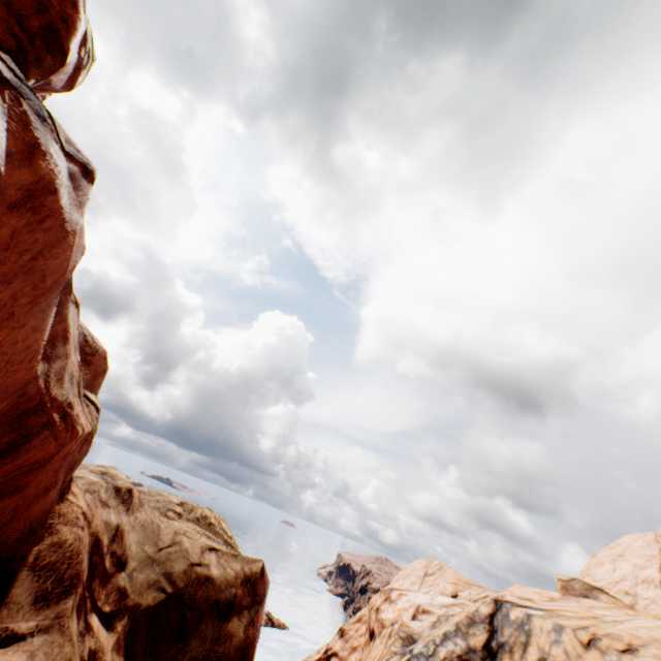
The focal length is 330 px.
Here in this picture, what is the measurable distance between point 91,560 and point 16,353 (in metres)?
5.53

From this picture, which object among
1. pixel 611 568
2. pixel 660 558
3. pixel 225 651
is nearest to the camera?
pixel 225 651

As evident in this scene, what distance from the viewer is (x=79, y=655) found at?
534 cm

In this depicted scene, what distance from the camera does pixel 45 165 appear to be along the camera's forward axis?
11.6 ft

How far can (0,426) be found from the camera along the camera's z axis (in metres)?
4.48

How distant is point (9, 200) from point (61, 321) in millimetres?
3479

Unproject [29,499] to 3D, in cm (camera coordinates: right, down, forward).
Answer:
(-489, 274, 536)

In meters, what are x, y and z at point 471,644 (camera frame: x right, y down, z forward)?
(8.36, 18.66, 19.61)

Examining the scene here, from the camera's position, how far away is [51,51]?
173 inches

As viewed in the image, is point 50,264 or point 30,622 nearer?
point 50,264

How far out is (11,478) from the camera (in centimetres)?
474

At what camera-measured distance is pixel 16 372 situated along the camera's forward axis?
14.5ft

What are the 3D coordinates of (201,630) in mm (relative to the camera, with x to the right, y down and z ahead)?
(-3096, 7223, 7957)

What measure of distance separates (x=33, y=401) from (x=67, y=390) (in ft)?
5.12

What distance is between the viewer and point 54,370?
5.64m

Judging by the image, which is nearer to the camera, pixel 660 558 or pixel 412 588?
pixel 660 558

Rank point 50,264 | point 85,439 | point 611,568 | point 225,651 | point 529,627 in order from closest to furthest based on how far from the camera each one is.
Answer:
point 50,264 < point 85,439 < point 225,651 < point 529,627 < point 611,568

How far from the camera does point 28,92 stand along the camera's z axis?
3.66 m

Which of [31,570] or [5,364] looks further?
[31,570]

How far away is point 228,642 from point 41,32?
39.5ft

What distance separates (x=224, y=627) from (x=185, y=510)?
647 centimetres

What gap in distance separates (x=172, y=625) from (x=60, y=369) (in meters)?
6.53

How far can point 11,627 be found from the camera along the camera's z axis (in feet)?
14.6
